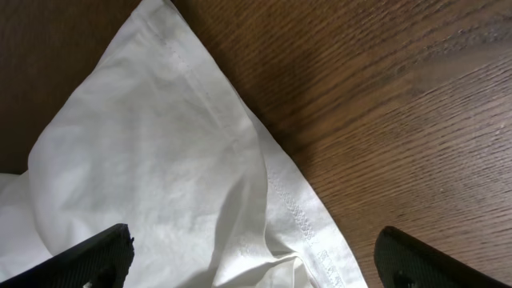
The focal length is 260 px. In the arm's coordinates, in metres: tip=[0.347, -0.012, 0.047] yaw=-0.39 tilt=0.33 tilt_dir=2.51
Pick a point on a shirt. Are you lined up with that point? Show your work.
Shirt: pixel (161, 161)
Going straight down, the gripper lands at: (286, 173)
Gap right in the image ≈ -0.077 m
Gap up in the image ≈ -0.001 m
Image right, in the arm's axes = (cos(yaw), sin(yaw)) = (cos(-0.39), sin(-0.39)) = (0.925, -0.380)
Image up, in the arm's axes = (-sin(yaw), cos(yaw)) = (0.380, 0.925)
Move = gap right * image right + gap up * image up = -0.077 * (0.925, -0.380) + (-0.001) * (0.380, 0.925) = (-0.072, 0.028) m
Target = tip + move = (0.347, -0.012) + (-0.072, 0.028) = (0.275, 0.016) m
Length of the move = sqrt((-0.072)^2 + 0.028^2) = 0.077 m
Lined up (within 0.02 m)? 0.077 >= 0.02, so no
